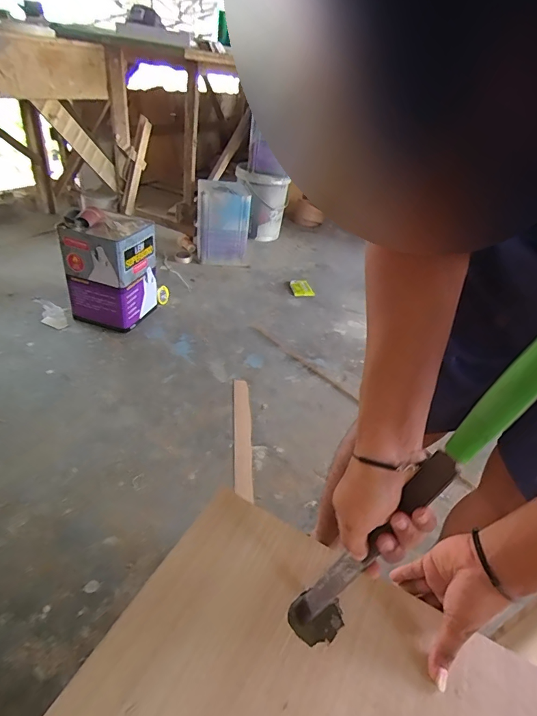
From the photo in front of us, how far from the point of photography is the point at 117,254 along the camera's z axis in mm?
1247

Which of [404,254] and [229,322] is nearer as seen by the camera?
[404,254]

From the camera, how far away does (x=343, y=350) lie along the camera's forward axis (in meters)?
1.48

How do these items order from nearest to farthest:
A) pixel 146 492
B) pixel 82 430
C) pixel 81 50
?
pixel 146 492 < pixel 82 430 < pixel 81 50

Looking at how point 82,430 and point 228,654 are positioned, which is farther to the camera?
point 82,430

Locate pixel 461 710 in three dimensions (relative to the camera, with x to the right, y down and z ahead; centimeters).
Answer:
(17.2, 31.5, 35.6)

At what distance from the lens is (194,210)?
205.9 centimetres

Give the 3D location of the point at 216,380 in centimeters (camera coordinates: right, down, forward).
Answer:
(-16.8, 7.1, 128.2)

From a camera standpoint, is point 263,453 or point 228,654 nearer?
point 228,654

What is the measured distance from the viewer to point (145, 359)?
1325 millimetres

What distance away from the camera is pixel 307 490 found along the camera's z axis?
0.98 m

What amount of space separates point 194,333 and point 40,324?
1.752 ft

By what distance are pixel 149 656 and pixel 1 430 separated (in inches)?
35.16

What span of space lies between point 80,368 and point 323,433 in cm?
77.4

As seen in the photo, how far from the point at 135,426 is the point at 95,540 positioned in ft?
1.03

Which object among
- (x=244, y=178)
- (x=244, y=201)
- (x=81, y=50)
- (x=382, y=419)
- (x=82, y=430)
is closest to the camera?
(x=382, y=419)

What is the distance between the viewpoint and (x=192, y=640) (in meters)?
0.37

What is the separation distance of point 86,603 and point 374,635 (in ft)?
1.92

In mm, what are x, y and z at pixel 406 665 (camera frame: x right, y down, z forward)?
(133, 295, 382)

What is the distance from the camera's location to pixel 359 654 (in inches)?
15.14

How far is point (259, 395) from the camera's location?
1.23m

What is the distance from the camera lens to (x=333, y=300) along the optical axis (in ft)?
5.67

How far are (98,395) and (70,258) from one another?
1.613 feet
